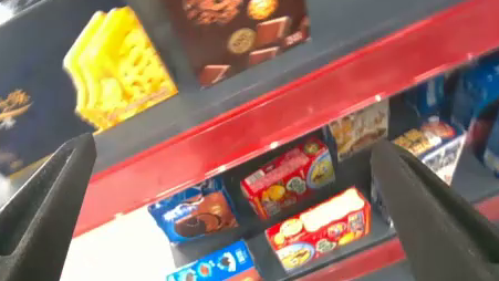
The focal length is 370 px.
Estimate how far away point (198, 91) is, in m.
0.26
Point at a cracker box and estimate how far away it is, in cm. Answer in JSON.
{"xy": [299, 172], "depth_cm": 57.5}
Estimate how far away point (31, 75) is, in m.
0.23
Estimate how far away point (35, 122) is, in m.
0.26
